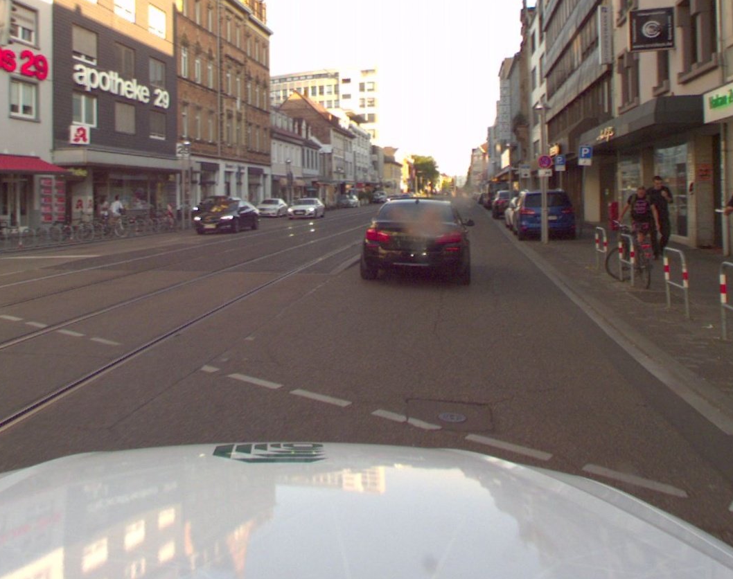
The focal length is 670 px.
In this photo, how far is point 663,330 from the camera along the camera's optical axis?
27.8 ft

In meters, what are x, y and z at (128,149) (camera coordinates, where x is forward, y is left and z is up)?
(33.39, 12.70, 7.21)

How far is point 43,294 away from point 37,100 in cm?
1960

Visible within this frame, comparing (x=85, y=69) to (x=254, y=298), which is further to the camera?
(x=85, y=69)

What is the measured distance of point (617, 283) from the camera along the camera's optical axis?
12.7 metres

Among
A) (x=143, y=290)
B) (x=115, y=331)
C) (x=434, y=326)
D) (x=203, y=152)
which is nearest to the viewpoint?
(x=115, y=331)

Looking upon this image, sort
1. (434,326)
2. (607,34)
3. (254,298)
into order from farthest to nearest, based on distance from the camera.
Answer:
1. (607,34)
2. (254,298)
3. (434,326)

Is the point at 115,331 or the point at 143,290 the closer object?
the point at 115,331

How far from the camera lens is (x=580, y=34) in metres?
36.8

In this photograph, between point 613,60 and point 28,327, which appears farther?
point 613,60

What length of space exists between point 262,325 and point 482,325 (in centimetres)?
263

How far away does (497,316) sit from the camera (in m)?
9.26

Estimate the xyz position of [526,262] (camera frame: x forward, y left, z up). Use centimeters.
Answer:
(1662, -355, 69)

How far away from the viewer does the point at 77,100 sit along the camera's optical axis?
28.6 metres

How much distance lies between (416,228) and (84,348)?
18.8ft

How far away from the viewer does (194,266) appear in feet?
46.4

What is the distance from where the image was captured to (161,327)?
25.0 feet

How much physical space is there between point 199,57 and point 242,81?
26.0 ft

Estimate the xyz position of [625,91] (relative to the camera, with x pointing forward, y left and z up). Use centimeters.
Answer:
(2713, -978, 767)

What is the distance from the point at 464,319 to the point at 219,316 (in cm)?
306

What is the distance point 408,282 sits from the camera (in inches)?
473

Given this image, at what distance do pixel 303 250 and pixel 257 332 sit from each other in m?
10.9

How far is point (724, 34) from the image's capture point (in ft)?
54.1
